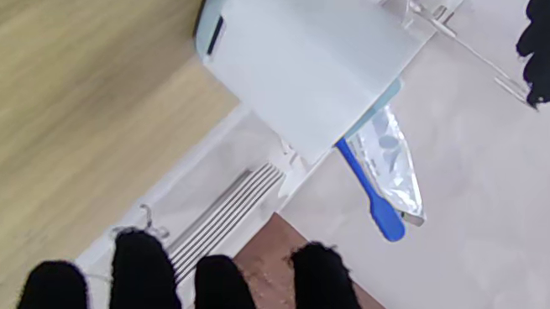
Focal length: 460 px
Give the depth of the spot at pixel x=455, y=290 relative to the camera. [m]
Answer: 0.655 metres
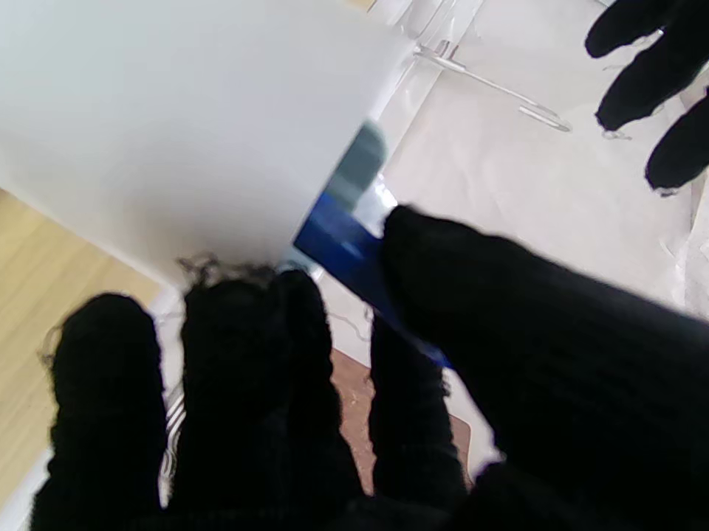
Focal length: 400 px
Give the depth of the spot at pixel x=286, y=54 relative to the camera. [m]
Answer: 0.092 metres
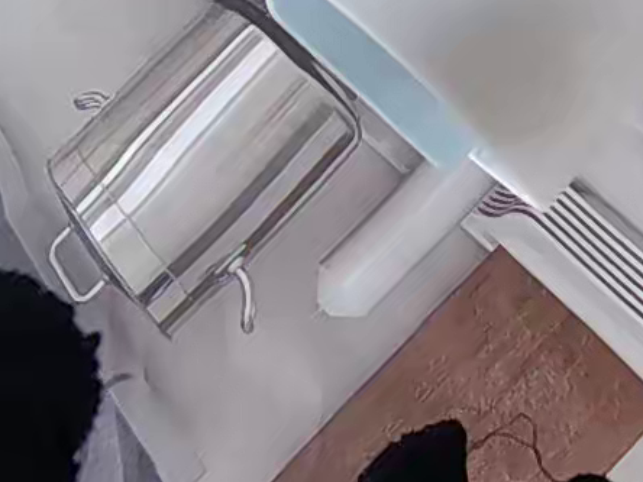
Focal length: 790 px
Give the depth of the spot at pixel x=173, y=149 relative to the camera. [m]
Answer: 0.702 metres
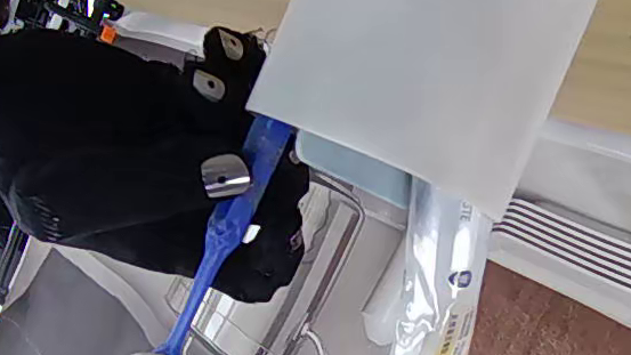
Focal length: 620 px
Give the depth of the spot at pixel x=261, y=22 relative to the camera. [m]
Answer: 0.708 metres
